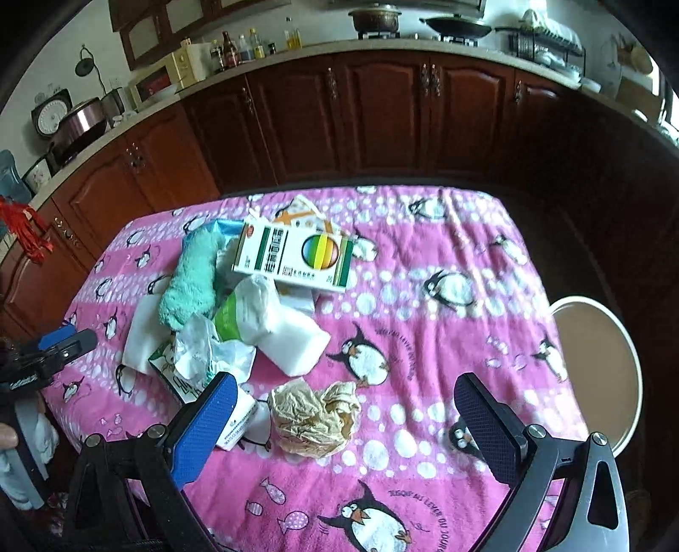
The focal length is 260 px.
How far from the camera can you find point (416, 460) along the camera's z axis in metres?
0.158

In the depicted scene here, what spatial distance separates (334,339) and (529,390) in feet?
0.593

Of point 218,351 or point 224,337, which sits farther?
point 224,337

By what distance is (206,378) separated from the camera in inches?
6.34

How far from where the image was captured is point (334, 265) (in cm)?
23.5

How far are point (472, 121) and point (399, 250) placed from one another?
44.04 inches

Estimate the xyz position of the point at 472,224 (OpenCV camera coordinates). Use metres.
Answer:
(0.168, -0.099, 0.297)

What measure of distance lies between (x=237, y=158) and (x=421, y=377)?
4.691 ft

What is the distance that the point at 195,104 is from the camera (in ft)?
2.904

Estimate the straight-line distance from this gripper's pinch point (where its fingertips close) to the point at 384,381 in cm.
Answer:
8.8

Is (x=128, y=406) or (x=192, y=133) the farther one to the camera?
(x=192, y=133)

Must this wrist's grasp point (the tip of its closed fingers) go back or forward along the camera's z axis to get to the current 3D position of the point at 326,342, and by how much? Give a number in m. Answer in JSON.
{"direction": "forward", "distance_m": 0.087}

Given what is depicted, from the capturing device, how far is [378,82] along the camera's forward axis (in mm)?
823

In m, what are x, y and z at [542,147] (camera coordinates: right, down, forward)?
(1.032, -0.797, 0.867)

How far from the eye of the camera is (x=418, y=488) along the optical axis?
13.6 centimetres

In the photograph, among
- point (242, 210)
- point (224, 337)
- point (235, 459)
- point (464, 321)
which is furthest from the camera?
point (242, 210)

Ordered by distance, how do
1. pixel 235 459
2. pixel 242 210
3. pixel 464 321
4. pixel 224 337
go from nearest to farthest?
pixel 235 459
pixel 224 337
pixel 464 321
pixel 242 210

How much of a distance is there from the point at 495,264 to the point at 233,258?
10.99 inches

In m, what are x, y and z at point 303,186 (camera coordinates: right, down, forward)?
(-0.212, -0.629, 1.317)

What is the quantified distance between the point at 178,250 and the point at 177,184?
3.223 ft

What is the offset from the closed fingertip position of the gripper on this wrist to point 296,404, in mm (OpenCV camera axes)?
(-31, 31, 33)

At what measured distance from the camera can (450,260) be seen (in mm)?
271

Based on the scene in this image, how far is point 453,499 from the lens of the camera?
0.400ft

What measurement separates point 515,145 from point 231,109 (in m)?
1.412

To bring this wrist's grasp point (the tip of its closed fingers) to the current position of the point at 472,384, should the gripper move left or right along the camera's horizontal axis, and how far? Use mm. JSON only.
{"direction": "right", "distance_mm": 51}

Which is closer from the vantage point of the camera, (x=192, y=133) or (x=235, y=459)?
(x=235, y=459)

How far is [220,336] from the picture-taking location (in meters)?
0.202
